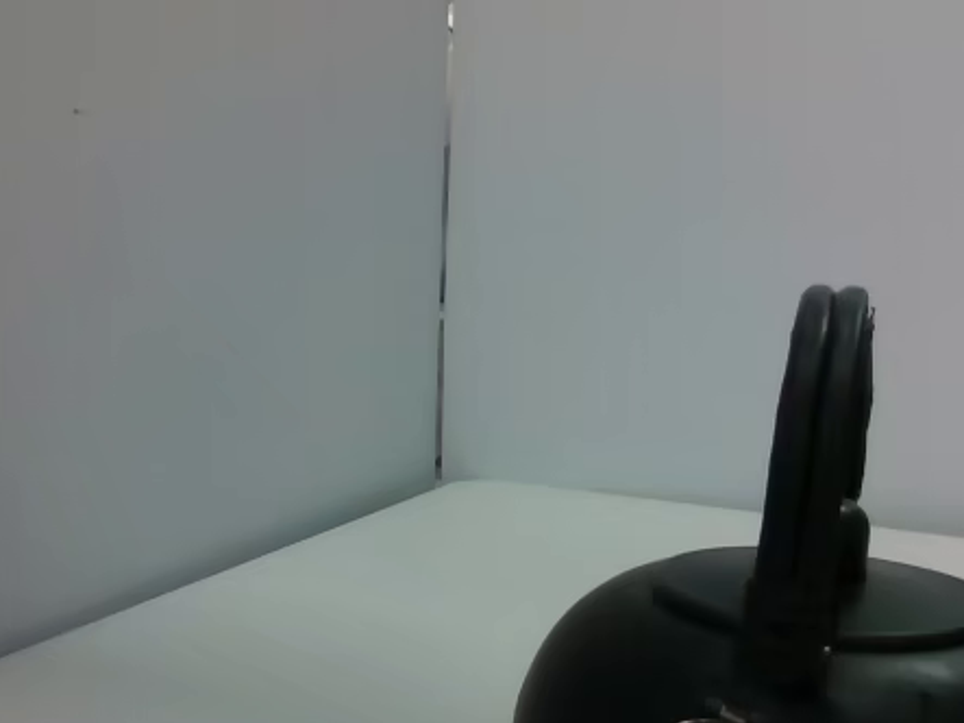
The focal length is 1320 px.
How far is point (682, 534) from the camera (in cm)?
70.5
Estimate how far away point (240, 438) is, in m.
0.655
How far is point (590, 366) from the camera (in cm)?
78.3
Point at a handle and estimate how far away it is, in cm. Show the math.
Location: (814, 521)
Edges: (787, 683), (855, 288)
Size in the image = √((855 - 787)² + (683 - 288)²) = 401 px
Actual size ≈ 8.4 cm
Distance = focal length × actual size / size in the image = 1320 × 8.4 / 401 = 27.7 cm
